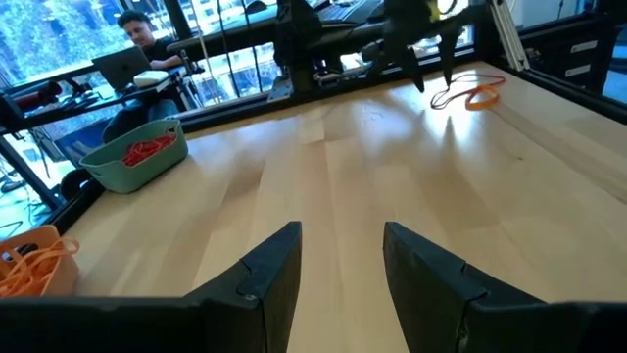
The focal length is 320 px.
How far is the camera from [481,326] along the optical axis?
2.14 inches

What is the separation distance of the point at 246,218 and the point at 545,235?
0.920 ft

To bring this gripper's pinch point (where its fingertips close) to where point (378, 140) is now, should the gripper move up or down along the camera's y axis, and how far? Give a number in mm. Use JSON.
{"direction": "up", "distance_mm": 72}

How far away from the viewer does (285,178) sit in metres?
0.41

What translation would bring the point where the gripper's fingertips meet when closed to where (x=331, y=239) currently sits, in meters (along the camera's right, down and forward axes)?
(0.004, 0.037, 0.186)

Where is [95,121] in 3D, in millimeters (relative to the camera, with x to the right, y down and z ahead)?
(-1785, -474, 2539)

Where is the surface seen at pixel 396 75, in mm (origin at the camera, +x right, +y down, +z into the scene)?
(154, -201, 613)

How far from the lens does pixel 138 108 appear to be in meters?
2.13

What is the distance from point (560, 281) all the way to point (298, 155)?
1.070 feet

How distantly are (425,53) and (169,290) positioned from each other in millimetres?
614

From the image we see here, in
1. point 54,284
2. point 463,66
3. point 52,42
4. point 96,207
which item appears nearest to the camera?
point 54,284

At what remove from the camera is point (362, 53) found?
50.5 centimetres

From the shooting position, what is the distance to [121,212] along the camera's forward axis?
1.454ft

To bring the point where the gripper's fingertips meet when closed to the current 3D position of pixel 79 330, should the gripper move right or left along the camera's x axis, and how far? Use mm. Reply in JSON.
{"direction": "left", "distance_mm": 37}

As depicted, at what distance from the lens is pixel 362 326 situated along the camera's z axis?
21.8 cm

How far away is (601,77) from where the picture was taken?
2.021 feet

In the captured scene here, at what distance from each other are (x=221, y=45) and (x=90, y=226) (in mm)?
653

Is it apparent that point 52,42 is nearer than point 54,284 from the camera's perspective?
No

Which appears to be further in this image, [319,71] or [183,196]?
[319,71]

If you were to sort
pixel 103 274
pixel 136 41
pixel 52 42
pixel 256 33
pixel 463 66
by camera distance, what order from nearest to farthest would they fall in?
pixel 103 274 → pixel 463 66 → pixel 256 33 → pixel 136 41 → pixel 52 42

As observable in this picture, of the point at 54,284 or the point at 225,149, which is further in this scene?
the point at 225,149

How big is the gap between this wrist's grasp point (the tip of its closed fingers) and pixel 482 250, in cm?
18.4

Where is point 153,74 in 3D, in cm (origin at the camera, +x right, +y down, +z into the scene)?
(-94.3, -61.1, 182.1)

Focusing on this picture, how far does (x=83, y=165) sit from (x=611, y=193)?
635mm

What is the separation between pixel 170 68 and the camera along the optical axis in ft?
6.41

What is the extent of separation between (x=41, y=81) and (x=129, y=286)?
2.54 m

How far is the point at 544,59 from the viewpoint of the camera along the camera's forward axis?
59.4cm
